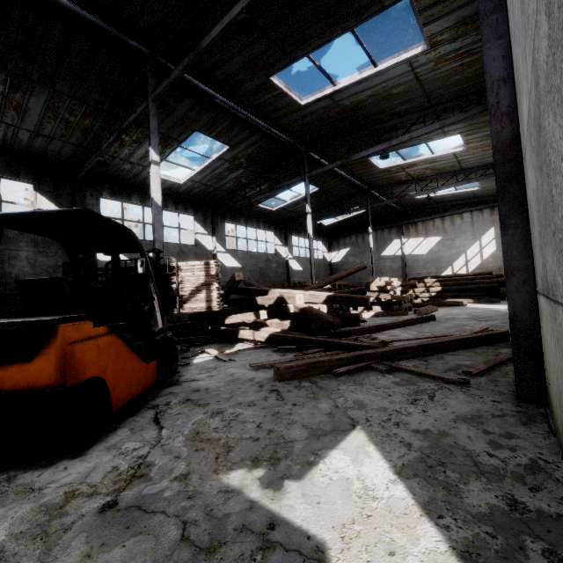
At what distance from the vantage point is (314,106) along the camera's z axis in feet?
35.6

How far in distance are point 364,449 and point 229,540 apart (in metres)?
1.25

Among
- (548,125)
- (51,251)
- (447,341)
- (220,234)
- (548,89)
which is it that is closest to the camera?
(548,89)

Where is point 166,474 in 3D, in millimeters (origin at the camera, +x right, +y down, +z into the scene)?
(-882, 1483, 2162)

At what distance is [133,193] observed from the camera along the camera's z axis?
15578 mm

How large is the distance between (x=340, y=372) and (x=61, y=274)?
14.0m

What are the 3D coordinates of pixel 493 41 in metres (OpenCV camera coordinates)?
(2.39, -2.69, 3.16)

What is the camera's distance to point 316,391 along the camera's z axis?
149 inches

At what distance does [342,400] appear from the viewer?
340 centimetres

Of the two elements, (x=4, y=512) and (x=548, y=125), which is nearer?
(x=548, y=125)

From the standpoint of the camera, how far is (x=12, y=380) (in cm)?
231

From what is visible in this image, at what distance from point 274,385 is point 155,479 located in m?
2.18

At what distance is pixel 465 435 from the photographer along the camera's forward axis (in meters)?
2.46

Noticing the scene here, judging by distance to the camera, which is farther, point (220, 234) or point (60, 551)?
point (220, 234)

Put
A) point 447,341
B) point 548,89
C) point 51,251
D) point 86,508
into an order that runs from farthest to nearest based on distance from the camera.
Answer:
point 51,251 > point 447,341 > point 86,508 > point 548,89

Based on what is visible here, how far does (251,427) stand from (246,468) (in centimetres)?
69

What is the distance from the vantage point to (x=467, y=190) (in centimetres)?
2080

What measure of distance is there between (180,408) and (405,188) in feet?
65.1

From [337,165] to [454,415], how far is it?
41.1 feet

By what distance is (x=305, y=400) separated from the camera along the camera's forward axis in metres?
3.47

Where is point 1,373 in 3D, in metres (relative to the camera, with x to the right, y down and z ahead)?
(-2.30, 0.75, 2.31)

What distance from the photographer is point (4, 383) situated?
90.9 inches

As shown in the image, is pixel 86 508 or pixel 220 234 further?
pixel 220 234
